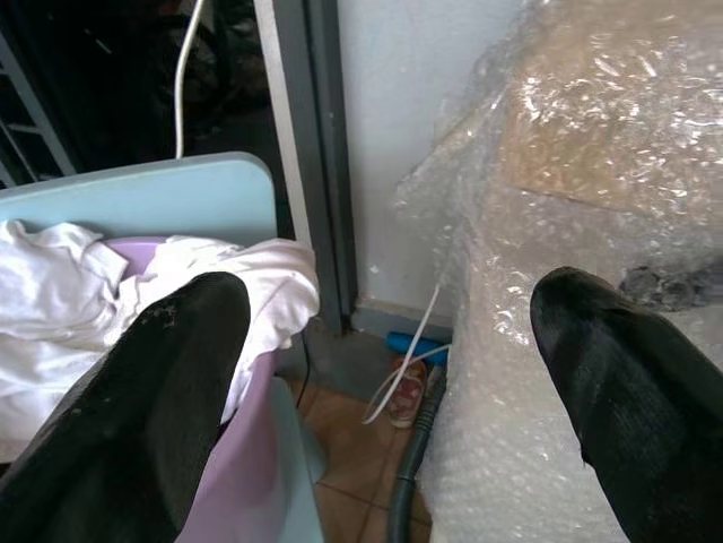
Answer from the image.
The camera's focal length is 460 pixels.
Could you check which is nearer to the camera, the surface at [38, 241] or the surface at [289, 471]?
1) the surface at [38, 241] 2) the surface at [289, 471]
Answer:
1) the surface at [38, 241]
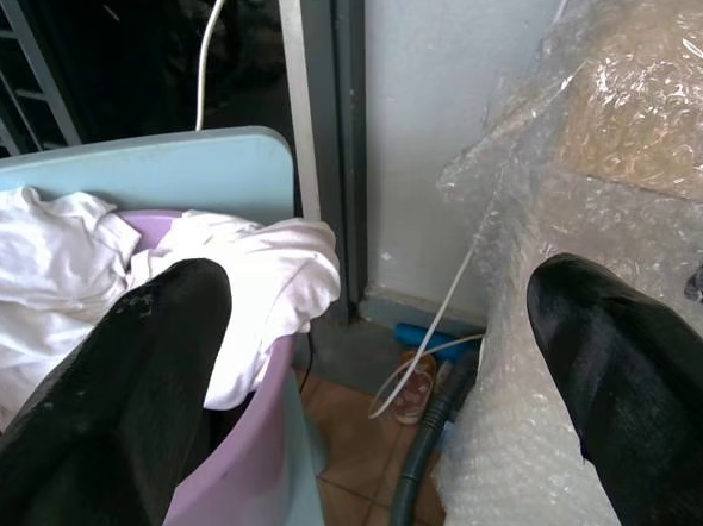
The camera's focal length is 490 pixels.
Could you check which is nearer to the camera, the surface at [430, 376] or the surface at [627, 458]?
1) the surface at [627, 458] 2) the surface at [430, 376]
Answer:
1) the surface at [627, 458]
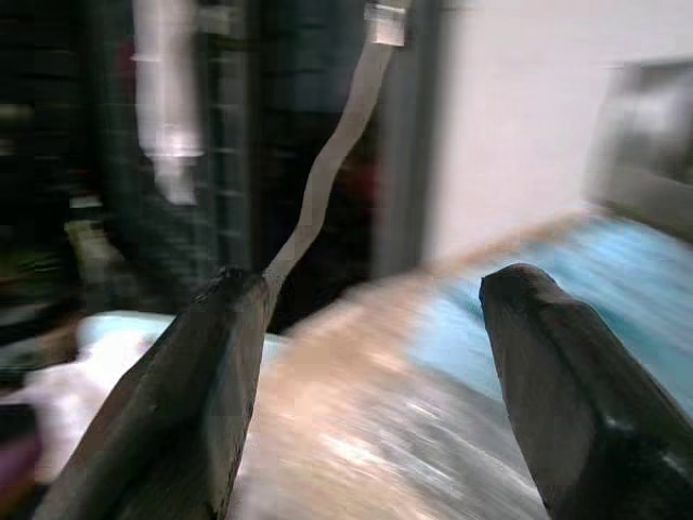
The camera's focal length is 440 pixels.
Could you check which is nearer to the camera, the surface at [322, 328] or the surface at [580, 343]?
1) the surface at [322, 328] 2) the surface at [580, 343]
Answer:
2) the surface at [580, 343]
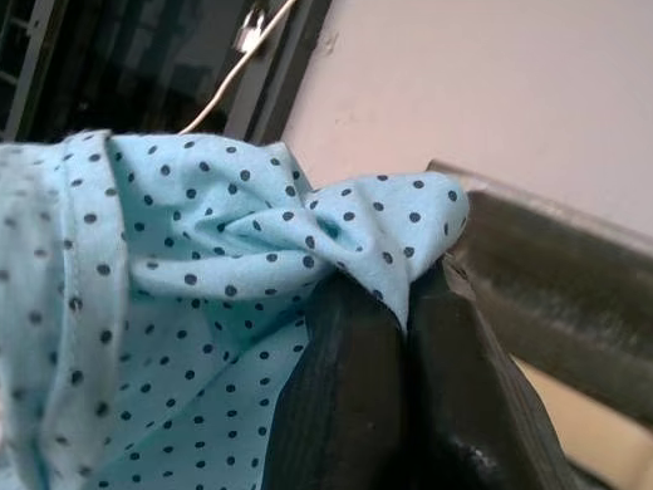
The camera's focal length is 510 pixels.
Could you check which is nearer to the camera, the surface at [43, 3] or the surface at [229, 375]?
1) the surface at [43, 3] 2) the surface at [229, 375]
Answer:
2) the surface at [229, 375]
